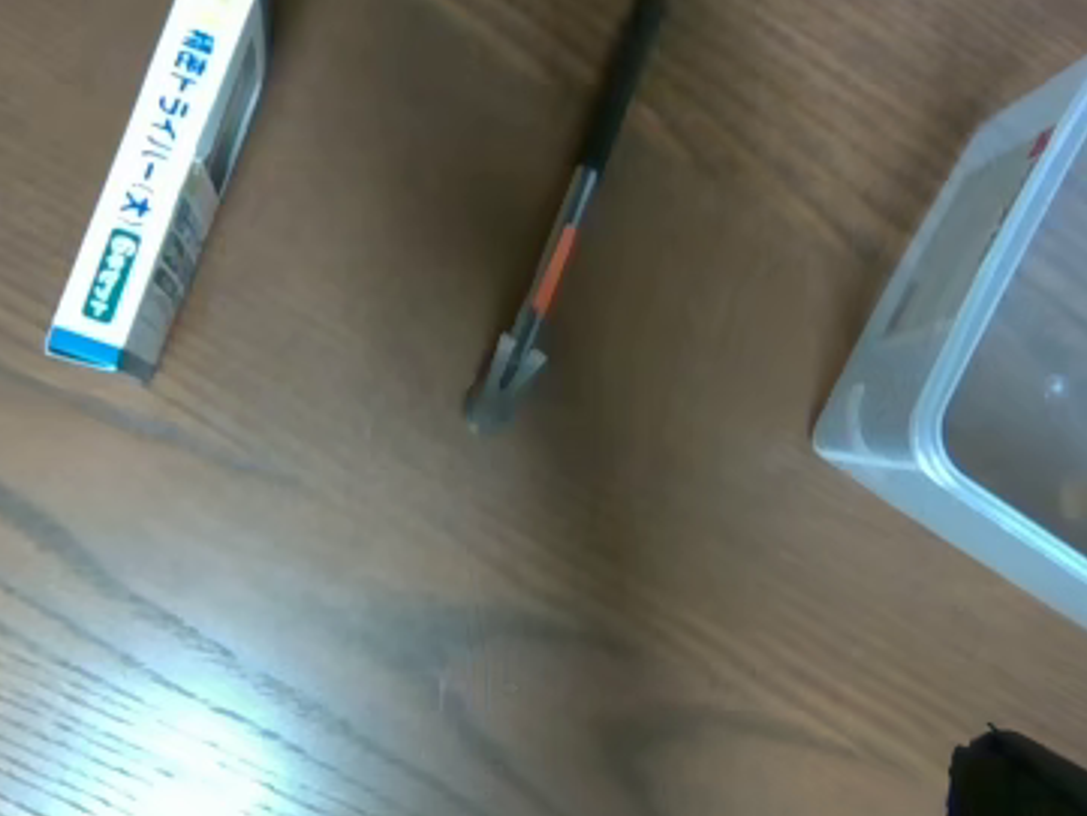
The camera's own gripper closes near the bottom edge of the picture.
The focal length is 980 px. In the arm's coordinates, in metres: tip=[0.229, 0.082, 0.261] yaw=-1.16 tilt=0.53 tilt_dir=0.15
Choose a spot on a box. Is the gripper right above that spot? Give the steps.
Box: at (143, 248)
Where the gripper would land: (358, 567)
Offset right in the picture ≈ -0.067 m
Offset up in the picture ≈ 0.098 m
Picture right, in the arm's axes = (cos(yaw), sin(yaw)) = (cos(-1.16), sin(-1.16)) = (0.399, -0.917)
Picture up, in the arm's axes = (-sin(yaw), cos(yaw)) = (0.917, 0.399)
Move = offset right × picture right + offset up × picture up = -0.067 × (0.399, -0.917) + 0.098 × (0.917, 0.399) = (0.063, 0.101) m
Goal = tip + move = (0.229, 0.082) + (0.063, 0.101) = (0.292, 0.183) m
Length of the move = √(0.063² + 0.101²) = 0.119 m
Lined up (within 0.02 m)? 0.119 ≥ 0.02, so no
